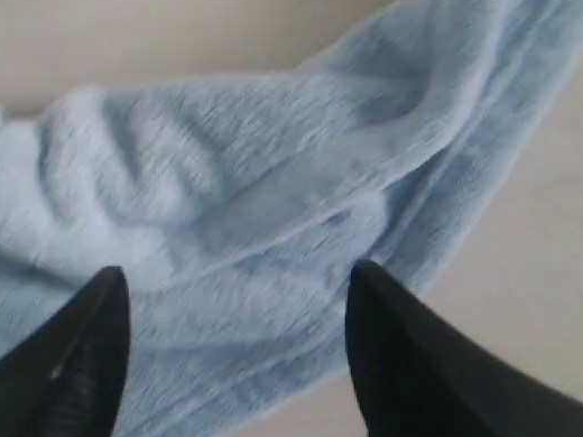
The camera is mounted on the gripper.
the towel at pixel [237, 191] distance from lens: 0.203 meters.
